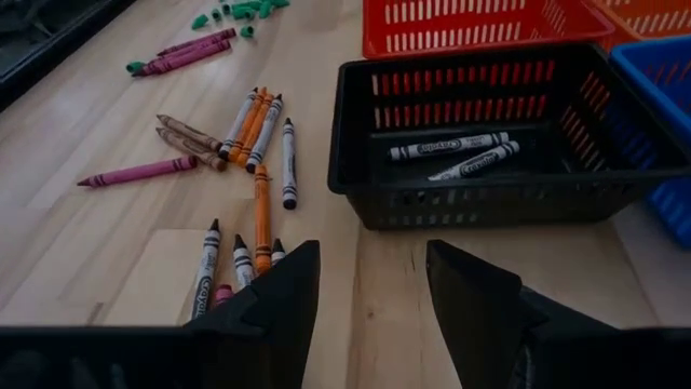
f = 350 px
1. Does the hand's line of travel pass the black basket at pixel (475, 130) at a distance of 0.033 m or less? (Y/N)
N.
